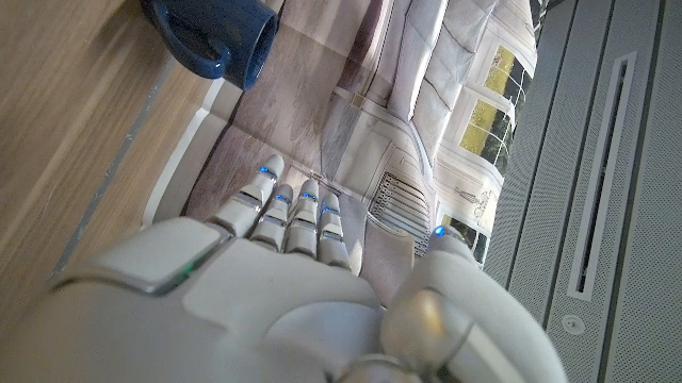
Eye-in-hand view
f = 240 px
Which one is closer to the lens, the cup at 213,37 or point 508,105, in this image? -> the cup at 213,37
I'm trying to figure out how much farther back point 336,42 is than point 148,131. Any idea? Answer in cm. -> approximately 19.4 cm
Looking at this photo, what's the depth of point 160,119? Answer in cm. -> approximately 33.7 cm
